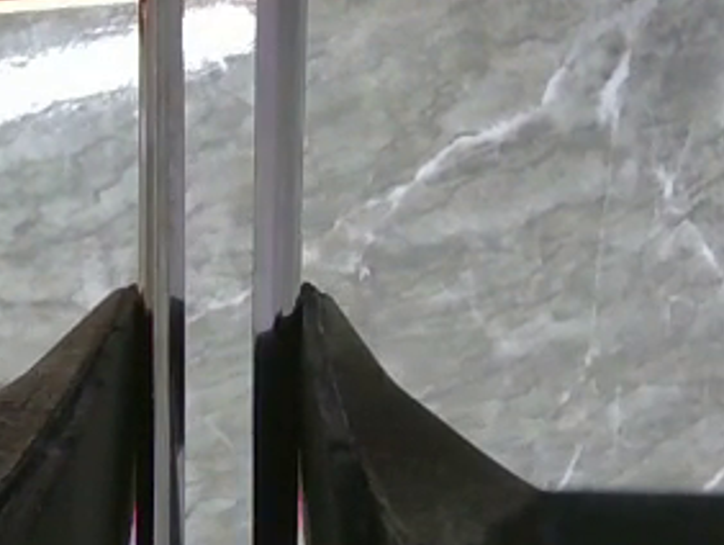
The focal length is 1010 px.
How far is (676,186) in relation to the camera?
292 millimetres

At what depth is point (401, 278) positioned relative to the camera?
0.315 m

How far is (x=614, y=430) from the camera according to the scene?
13.84 inches

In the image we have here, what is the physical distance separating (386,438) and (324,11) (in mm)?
189

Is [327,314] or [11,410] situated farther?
[327,314]

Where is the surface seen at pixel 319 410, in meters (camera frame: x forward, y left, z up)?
(0.100, 0.004, -0.013)

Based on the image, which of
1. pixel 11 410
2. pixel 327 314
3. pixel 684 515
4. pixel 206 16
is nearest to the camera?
pixel 684 515

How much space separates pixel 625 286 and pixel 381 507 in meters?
0.253

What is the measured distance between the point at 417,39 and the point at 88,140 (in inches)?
3.92

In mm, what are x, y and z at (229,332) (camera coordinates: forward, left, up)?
(331, 44, -19)

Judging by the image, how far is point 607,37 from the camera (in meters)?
0.264

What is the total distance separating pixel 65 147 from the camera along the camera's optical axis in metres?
0.290

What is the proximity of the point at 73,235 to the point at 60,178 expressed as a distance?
2.1cm

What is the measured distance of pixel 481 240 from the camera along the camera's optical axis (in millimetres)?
305

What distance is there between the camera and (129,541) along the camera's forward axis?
0.129 m

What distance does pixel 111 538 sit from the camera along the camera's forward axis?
113 millimetres

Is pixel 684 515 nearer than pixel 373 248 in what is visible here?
Yes

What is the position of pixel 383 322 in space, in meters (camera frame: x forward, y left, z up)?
(0.326, -0.006, -0.015)

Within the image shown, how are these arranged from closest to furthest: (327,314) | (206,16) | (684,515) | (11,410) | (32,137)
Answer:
(684,515) < (11,410) < (327,314) < (206,16) < (32,137)

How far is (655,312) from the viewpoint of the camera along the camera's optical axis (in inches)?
12.59

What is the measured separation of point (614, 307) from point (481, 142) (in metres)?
0.072

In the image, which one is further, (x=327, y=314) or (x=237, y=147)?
(x=237, y=147)

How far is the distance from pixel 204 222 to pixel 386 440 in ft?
0.724
